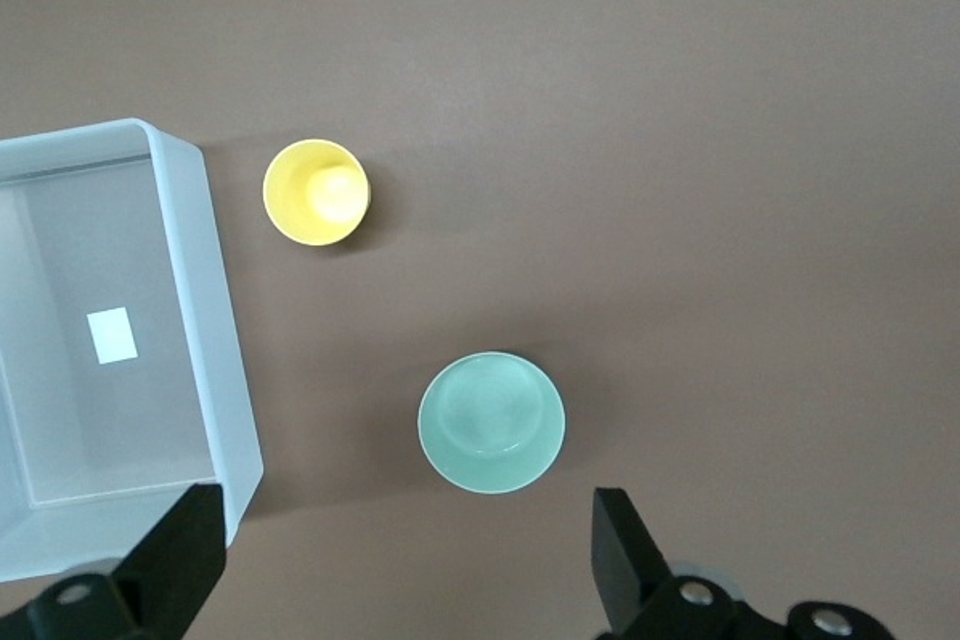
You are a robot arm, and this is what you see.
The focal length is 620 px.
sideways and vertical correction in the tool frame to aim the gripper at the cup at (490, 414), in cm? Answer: Right by 4.4 centimetres, then down by 10.5 centimetres.
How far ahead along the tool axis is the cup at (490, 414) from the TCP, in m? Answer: Approximately 0.376 metres.
